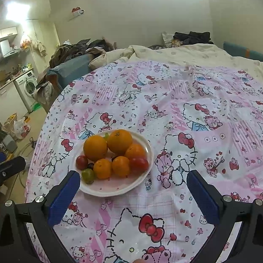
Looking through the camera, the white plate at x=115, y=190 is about 232 millimeters away.
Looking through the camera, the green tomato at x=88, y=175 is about 251 millimeters away.
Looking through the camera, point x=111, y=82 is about 620 millimeters away.
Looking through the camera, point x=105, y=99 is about 525 millimeters away.
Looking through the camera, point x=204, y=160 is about 250 millimeters away.
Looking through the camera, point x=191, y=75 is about 499 millimeters away.
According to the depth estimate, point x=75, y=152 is 313 millimeters from the camera.
